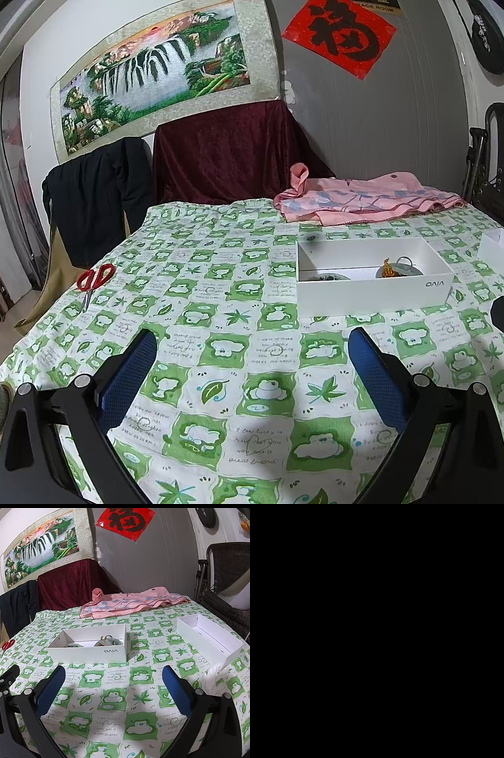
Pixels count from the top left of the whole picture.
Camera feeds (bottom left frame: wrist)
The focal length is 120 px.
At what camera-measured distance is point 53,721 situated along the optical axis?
12.0 cm

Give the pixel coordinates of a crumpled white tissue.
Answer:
(211, 678)

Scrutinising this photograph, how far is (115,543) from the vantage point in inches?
25.63

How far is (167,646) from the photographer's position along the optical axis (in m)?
0.27

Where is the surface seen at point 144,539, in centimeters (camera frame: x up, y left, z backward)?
(64.6, -15.1, -62.3)

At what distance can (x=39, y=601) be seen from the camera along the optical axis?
652 mm

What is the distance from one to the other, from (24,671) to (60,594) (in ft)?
1.83

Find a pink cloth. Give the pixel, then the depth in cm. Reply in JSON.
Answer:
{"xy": [130, 604], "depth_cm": 51.1}

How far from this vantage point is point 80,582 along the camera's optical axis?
0.59 metres

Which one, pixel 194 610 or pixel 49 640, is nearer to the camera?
pixel 49 640

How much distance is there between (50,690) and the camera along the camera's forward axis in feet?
0.20

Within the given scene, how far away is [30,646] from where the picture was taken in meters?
0.33

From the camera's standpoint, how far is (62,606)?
0.66 metres

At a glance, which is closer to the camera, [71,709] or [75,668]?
[71,709]

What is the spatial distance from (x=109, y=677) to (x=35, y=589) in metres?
0.98

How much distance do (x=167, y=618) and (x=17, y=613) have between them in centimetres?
110.6

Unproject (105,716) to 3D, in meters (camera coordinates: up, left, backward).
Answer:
(-0.121, 0.025, -0.139)

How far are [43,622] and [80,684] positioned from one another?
0.52 meters

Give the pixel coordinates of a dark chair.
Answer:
[226, 567]
